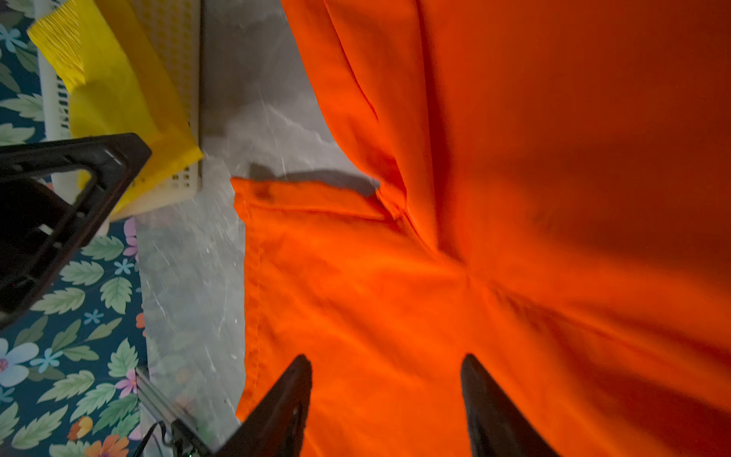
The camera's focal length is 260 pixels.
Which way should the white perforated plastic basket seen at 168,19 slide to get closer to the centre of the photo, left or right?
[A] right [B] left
A
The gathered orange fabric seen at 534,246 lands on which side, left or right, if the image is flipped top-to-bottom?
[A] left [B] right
B
